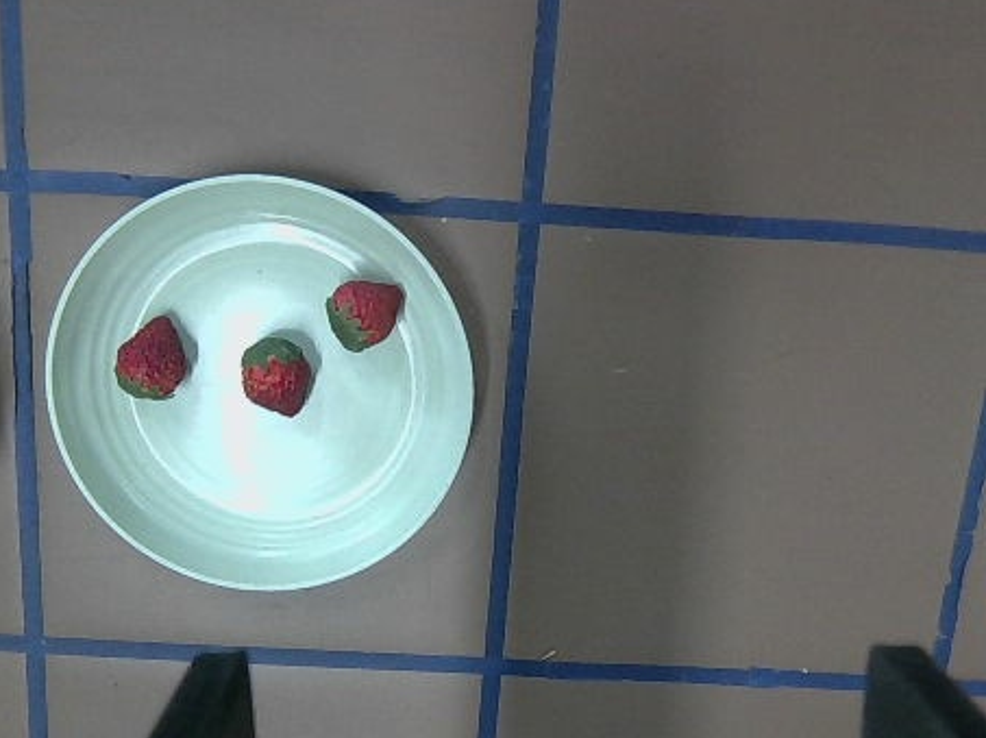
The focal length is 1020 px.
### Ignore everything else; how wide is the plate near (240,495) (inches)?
7.6 in

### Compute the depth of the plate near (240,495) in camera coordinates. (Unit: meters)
0.497 m

